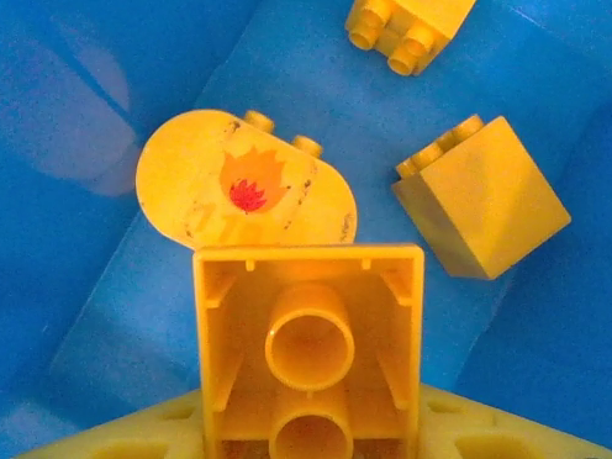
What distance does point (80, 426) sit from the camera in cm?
15.5

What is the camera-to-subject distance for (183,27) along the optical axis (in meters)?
0.12

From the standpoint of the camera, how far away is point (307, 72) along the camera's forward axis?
0.17m

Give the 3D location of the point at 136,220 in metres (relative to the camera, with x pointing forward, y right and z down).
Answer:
(0.161, -0.057, -0.003)

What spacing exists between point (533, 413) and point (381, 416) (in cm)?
7.5

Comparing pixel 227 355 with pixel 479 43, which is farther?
pixel 479 43

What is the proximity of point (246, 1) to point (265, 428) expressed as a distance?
0.13m

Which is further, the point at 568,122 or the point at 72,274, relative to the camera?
the point at 568,122

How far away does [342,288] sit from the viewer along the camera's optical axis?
0.268 ft

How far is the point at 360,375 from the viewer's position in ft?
0.28

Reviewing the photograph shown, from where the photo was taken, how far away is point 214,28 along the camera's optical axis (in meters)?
0.14

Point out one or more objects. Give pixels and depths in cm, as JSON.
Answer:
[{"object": "long yellow brick", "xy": [307, 351], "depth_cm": 7.8}]

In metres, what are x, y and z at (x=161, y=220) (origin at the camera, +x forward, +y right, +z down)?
(0.128, -0.039, -0.002)

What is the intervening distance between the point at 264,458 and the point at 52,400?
10.4cm

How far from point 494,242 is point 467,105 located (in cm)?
5.9

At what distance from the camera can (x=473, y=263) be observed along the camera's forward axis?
0.477 feet

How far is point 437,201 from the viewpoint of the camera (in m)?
0.14
